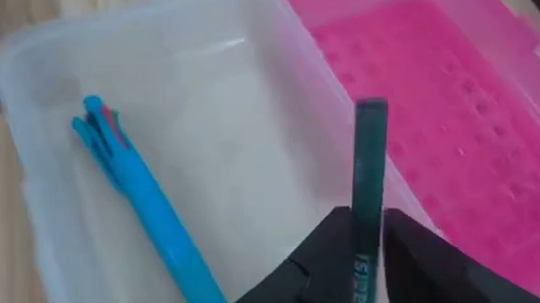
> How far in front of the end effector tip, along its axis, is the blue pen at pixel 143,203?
2.4 inches
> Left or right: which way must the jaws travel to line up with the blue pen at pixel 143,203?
Left
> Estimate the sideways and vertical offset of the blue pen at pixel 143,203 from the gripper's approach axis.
Left 3.5 inches, down 1.1 inches
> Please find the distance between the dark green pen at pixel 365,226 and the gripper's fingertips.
0.4 inches
